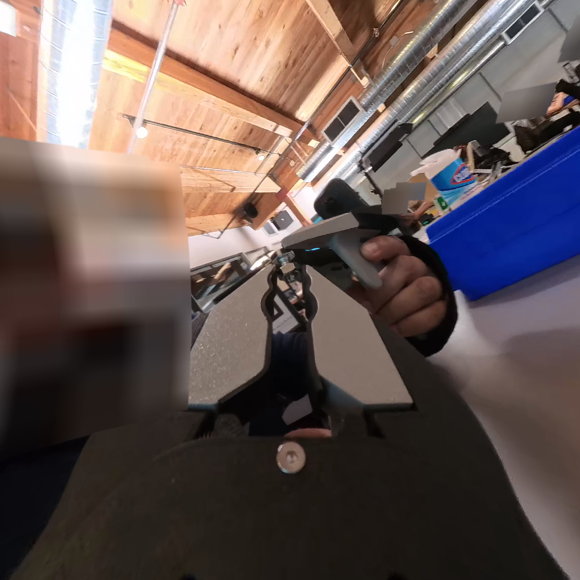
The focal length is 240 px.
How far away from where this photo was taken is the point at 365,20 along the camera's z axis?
3.26 meters

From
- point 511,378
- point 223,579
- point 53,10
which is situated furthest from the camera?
point 53,10

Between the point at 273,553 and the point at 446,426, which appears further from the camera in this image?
the point at 446,426

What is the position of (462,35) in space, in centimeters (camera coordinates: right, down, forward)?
(297.2, -439.2, 420.4)

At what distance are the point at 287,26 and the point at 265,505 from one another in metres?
4.08

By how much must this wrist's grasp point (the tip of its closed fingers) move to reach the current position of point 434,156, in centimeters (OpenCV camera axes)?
(40.3, -35.7, 52.3)

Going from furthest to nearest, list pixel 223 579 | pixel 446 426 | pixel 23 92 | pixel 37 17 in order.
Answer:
pixel 23 92
pixel 37 17
pixel 446 426
pixel 223 579

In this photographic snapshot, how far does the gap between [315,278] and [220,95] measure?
346.4 centimetres

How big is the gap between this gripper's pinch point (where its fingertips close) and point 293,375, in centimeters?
34.0

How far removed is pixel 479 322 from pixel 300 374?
28.2 cm

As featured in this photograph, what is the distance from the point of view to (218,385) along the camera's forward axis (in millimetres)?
68

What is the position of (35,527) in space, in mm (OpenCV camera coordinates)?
(-202, 189, 193)

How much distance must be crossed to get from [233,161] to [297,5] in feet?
6.79

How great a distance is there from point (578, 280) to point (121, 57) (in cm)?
280.3

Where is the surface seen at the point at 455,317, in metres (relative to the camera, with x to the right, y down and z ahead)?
(0.136, 0.022, 0.200)

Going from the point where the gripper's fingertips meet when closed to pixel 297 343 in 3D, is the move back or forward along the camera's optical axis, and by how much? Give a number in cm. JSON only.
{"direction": "forward", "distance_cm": 31.6}

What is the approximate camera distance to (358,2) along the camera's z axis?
2.99 meters

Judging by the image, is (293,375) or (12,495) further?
(293,375)

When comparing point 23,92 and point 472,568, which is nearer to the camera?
point 472,568

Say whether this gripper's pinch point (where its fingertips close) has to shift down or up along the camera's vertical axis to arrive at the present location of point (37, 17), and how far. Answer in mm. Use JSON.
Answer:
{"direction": "up", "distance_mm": 1579}

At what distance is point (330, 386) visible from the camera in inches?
2.70

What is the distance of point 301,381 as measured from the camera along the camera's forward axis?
1.458 ft

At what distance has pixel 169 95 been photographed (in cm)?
257.7

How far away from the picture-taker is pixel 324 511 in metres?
0.04

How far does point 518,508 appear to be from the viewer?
4.6cm

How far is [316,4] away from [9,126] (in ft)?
10.03

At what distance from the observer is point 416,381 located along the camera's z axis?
2.74 inches
